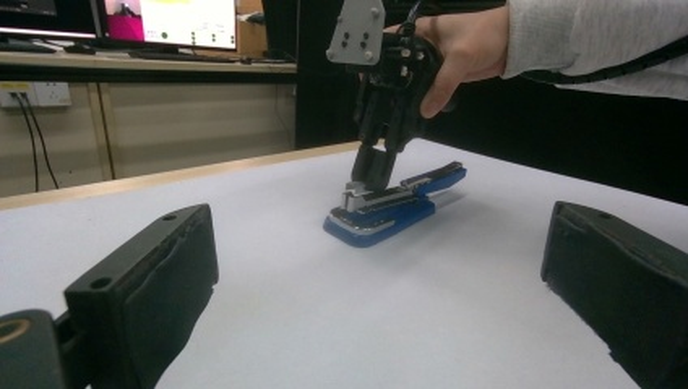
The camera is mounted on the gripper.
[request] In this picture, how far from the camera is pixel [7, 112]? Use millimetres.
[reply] about 1081 mm
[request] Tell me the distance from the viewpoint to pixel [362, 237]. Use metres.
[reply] about 0.318 m
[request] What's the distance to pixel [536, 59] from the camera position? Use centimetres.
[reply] about 29.8 cm
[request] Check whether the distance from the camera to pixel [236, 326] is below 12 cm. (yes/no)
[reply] no
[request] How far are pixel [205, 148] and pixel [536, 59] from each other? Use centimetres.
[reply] about 143.5 cm
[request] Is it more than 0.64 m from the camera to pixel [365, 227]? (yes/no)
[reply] no
